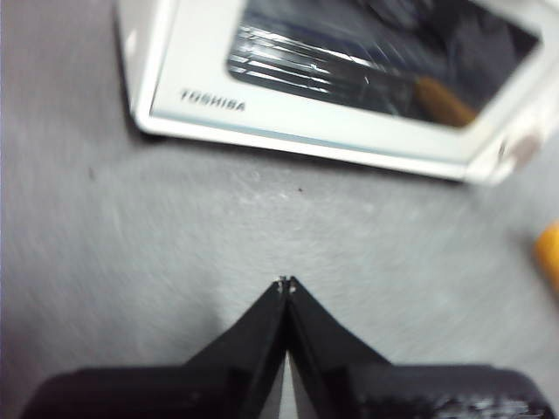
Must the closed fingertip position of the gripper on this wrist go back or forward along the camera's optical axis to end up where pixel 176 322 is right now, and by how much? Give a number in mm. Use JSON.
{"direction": "forward", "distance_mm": 70}

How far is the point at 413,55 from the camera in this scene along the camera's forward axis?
25.6cm

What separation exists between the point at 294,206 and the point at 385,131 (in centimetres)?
9.2

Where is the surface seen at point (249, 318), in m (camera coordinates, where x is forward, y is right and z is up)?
(0.100, -0.009, -0.027)

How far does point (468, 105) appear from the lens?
31.0 cm

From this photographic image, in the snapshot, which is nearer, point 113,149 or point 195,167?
point 113,149

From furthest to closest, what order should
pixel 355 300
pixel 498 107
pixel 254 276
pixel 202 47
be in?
pixel 498 107 → pixel 355 300 → pixel 254 276 → pixel 202 47

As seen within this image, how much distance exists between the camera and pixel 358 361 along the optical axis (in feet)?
0.26

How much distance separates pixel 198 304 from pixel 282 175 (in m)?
0.13

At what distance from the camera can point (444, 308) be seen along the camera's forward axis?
0.28 metres

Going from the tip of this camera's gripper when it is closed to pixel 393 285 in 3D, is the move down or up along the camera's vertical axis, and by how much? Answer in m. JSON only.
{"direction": "down", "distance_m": 0.024}

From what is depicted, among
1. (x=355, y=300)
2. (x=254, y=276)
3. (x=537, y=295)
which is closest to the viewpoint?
(x=254, y=276)

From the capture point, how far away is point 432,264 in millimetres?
314

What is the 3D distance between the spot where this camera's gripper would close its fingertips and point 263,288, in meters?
0.11

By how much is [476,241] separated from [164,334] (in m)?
0.29

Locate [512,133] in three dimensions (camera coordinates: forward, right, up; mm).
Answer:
(352, 199, 67)

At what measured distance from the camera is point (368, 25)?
231 millimetres

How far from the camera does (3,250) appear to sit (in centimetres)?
18.0

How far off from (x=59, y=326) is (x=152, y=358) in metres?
0.04

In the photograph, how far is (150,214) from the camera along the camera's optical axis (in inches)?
8.99

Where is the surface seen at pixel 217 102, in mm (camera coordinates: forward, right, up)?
(240, -42, 65)

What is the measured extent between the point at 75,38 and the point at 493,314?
38.8 cm

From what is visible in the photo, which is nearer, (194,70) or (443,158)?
(194,70)

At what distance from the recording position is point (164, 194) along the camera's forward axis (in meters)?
0.24

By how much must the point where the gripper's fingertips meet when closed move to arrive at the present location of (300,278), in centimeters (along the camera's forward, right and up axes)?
(12.2, 0.8, -1.3)

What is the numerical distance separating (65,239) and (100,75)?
0.15 metres
